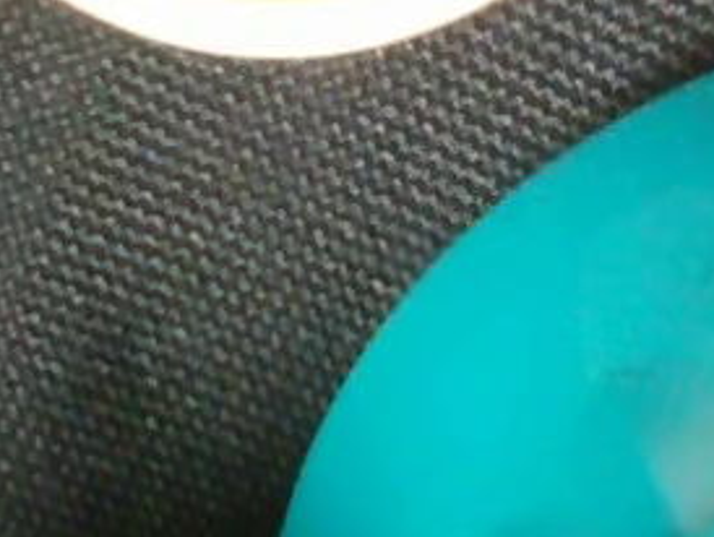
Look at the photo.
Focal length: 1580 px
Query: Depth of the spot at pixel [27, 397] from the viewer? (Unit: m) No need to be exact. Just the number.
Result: 0.15
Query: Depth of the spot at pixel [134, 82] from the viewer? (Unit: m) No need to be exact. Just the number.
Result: 0.14
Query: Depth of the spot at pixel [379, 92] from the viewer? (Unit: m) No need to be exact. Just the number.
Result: 0.14
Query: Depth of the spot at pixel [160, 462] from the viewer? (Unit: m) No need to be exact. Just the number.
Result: 0.16
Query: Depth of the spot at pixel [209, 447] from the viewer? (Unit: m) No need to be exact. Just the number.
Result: 0.16
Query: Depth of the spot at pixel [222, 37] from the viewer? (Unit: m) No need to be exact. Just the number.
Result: 0.11
